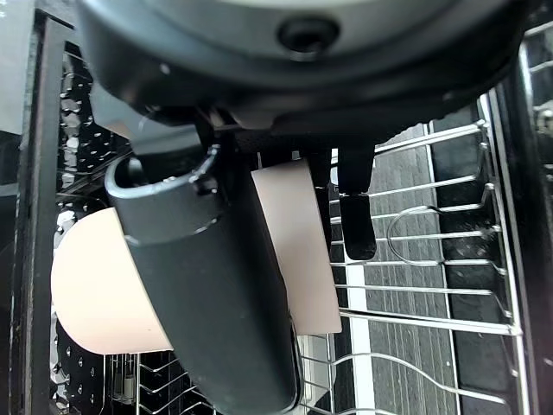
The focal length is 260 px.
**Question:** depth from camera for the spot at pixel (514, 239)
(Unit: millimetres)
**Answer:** Around 136 millimetres

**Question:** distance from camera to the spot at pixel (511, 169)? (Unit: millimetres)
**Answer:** Around 135 millimetres

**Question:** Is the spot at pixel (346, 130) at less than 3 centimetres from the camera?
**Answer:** No

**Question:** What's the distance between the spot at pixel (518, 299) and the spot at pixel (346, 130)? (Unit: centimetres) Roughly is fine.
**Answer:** Around 15 centimetres

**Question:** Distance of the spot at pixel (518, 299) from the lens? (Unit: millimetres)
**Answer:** Around 138 millimetres

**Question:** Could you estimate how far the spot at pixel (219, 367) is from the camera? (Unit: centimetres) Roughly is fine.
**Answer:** Around 7 centimetres

